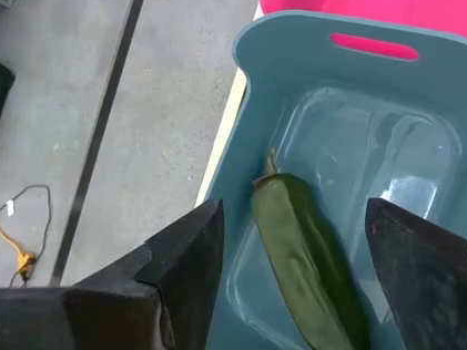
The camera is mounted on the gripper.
[request] Is the teal basket @ column 389, row 127's pixel x-coordinate greater than half the image width?
1. yes 2. no
[reply] 1
[request] If you ran np.flipud on the photo, which side would the teal basket @ column 389, row 127 appear on, right or left?
1. right 2. left
[reply] 1
